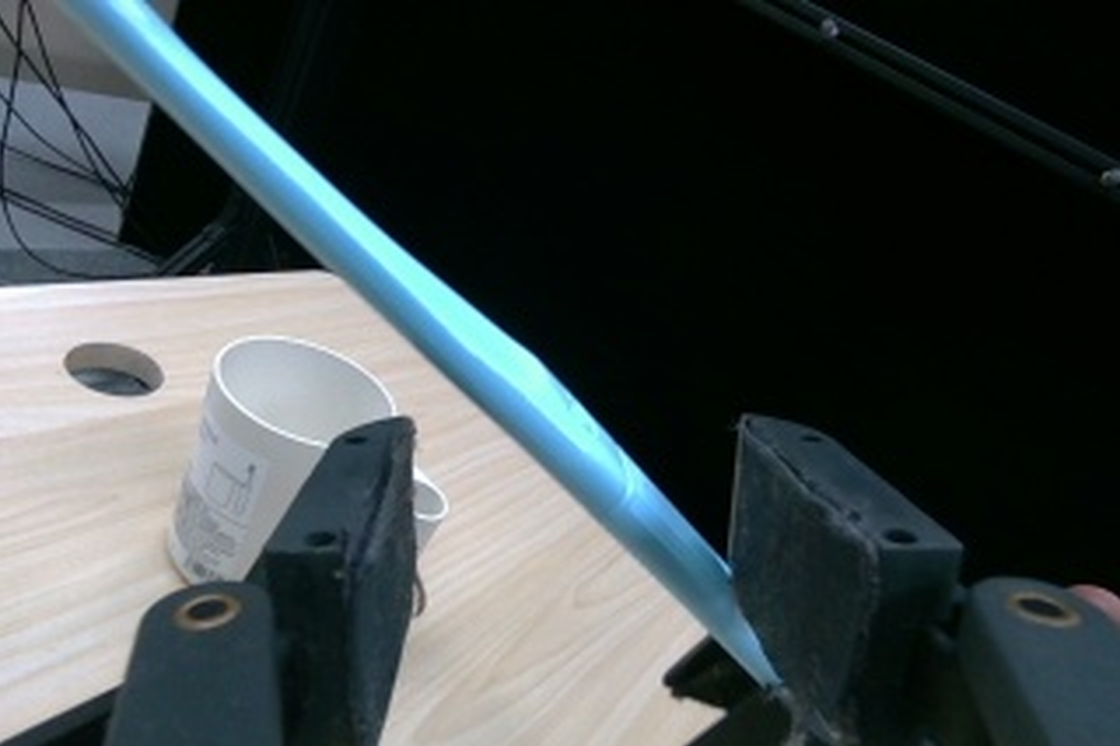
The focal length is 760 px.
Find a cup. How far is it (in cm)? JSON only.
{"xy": [288, 394], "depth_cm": 33.1}
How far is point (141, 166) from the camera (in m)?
1.330
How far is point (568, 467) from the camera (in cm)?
10.4
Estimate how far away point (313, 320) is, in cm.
55.3
